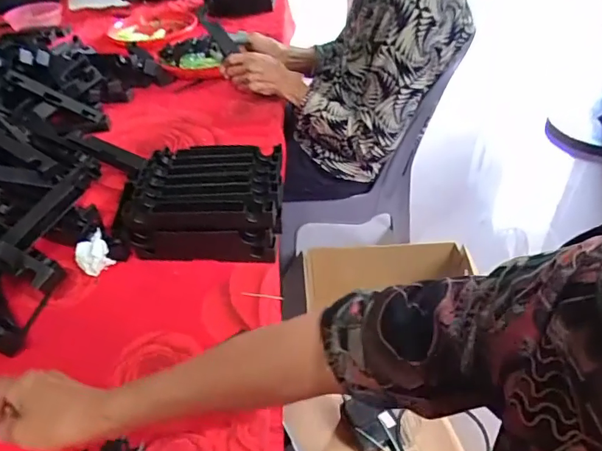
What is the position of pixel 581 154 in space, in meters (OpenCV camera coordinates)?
(1.080, -0.276, 1.868)

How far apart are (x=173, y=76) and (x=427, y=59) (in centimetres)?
64.0

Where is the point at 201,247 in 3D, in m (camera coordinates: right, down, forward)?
(-0.136, 0.030, 0.656)

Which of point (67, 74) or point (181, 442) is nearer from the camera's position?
point (181, 442)

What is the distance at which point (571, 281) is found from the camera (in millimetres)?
251

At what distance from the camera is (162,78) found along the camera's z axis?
116.7cm

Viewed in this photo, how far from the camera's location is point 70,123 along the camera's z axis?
39.31 inches

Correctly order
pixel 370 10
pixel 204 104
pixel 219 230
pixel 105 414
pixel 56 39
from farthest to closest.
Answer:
pixel 56 39, pixel 204 104, pixel 370 10, pixel 219 230, pixel 105 414

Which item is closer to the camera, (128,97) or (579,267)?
(579,267)

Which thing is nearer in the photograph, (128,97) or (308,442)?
(308,442)

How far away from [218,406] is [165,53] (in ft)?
3.39

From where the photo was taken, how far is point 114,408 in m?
0.39

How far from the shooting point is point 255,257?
2.175 ft

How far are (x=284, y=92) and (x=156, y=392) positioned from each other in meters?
0.72

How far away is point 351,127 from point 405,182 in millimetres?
246

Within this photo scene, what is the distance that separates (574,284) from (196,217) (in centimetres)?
46.8

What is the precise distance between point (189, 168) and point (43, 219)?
220 millimetres

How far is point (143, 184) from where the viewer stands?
0.68 m

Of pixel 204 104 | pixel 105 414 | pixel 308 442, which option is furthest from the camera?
pixel 204 104

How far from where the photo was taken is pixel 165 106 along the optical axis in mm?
1034

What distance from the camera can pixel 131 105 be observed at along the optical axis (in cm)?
106.0

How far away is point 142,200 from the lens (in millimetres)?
646

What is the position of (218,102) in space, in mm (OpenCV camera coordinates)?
(-188, -280, 1091)
